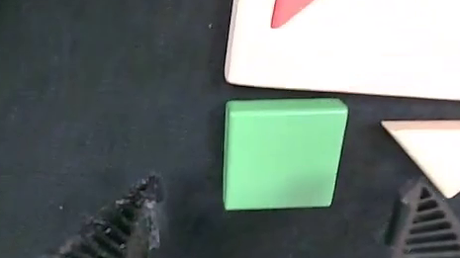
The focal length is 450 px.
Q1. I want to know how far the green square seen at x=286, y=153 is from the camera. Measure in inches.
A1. Around 5.6in.

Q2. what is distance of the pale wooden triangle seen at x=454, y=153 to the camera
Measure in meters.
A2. Roughly 0.153m from the viewpoint.

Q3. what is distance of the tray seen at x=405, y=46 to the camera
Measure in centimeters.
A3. I'd estimate 13.5cm.

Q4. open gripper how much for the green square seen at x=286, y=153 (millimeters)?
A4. I'd put it at 38mm.

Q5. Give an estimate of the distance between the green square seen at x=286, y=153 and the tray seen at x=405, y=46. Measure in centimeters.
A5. Roughly 4.8cm.

